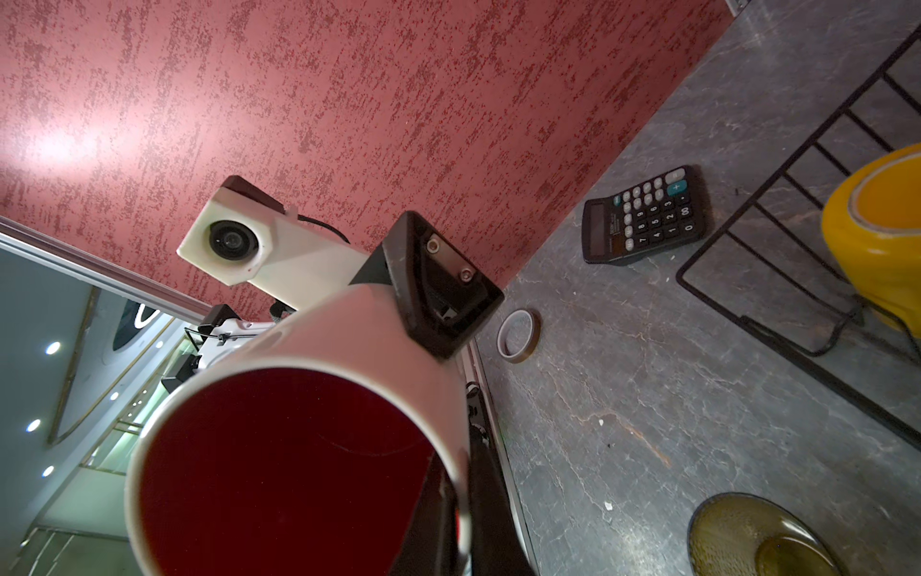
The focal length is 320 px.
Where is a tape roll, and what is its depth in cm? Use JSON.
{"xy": [513, 356], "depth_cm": 54.4}
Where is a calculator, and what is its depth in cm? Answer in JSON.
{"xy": [650, 219], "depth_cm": 43.4}
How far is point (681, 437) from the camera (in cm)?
31.5
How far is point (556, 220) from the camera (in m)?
0.700
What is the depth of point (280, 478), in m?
0.114
